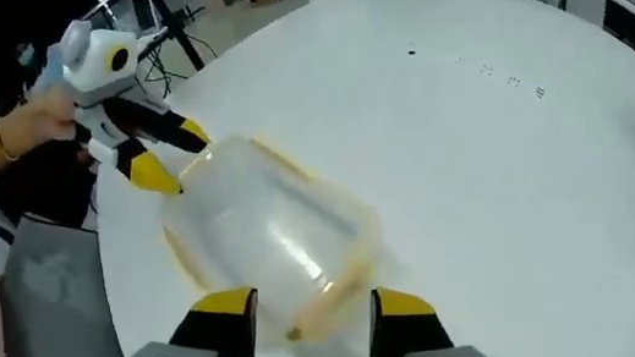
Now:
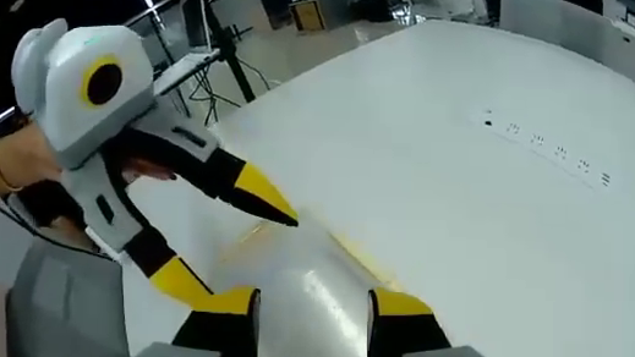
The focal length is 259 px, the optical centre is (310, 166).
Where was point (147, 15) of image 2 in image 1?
[99, 9]
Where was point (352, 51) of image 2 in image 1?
[299, 10]
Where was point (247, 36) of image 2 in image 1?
[200, 15]
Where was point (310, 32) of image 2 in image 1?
[262, 3]
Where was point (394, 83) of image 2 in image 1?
[328, 33]
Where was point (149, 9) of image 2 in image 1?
[100, 3]
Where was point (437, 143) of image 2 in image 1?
[363, 75]
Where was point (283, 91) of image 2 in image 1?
[231, 53]
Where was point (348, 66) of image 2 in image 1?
[288, 25]
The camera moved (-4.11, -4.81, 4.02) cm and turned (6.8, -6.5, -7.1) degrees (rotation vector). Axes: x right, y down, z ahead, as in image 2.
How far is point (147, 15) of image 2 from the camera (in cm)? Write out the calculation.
Same point in image 1: (99, 9)
Lens distortion: too large to triangulate
Depth by eye ≈ 390.3 cm
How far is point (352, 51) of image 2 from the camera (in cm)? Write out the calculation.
Same point in image 1: (299, 10)
Lens distortion: too large to triangulate
Depth by eye ≈ 73.5 cm
